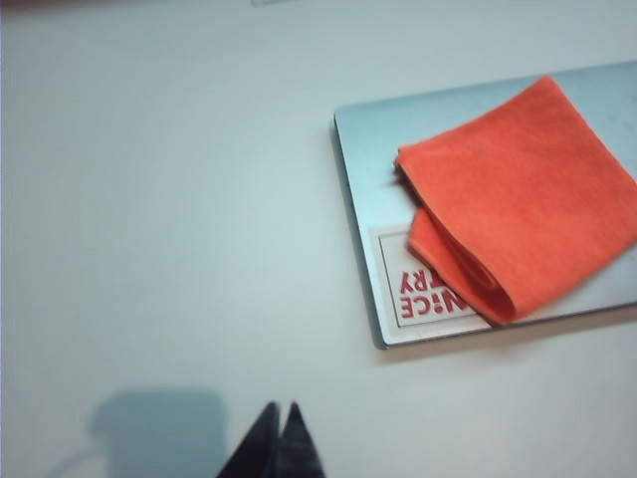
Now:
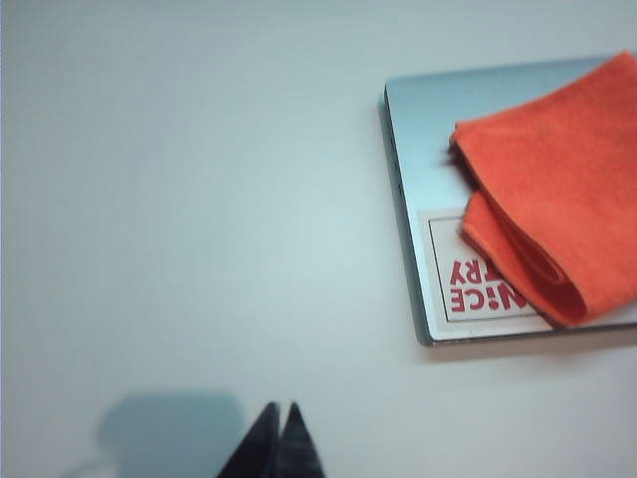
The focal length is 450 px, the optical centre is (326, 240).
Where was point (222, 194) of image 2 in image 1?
[188, 221]
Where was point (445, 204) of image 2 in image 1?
[393, 221]
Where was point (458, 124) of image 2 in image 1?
[400, 149]
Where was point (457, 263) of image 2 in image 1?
[405, 274]
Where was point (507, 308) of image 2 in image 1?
[450, 311]
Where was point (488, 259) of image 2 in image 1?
[432, 269]
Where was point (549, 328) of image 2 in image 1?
[488, 326]
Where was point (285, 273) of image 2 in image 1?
[251, 292]
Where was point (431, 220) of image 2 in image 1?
[381, 236]
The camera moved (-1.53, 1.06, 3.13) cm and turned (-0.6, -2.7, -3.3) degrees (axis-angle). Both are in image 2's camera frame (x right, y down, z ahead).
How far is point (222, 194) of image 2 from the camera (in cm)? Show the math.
Match in image 1: (188, 221)
Lens distortion: small
Corrected for the turn = (188, 221) rotated by (0.6, 2.7, 3.3) degrees = (212, 209)
Disparity in y = 209 - 194 = 15 px
Pixels from centre = 209 - 240 = -31 px
Depth = (focal length * move down - pixels from centre * move ahead) / disparity = (450 * 1.06 - (-31) * 3.13) / 15 = (477 - (-97.03)) / 15 = 574.03 / 15 = 38.3 cm
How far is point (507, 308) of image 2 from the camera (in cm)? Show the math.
Match in image 1: (450, 311)
Lens distortion: small
Corrected for the turn = (450, 311) rotated by (0.6, 2.7, 3.3) degrees = (469, 315)
Disparity in x = 469 - 507 = -38 px
Pixels from centre = 469 - 326 = 143 px
Depth = (focal length * move right - pixels from centre * move ahead) / disparity = (450 * (-1.53) - 143 * 3.13) / (-38) = (-688.5 - 447.59) / (-38) = -1136.09 / (-38) = 29.9 cm
